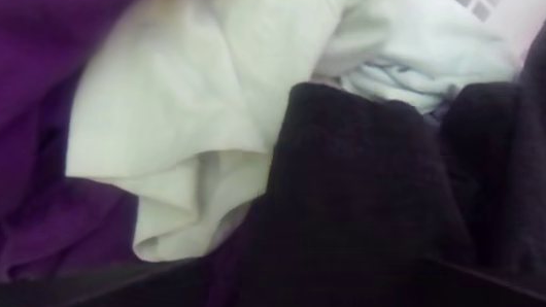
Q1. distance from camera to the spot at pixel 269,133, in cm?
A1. 13.9

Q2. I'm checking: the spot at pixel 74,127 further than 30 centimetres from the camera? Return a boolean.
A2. False

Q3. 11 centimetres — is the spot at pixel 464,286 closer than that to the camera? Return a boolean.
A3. True

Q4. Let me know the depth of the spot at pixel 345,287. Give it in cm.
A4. 10.0

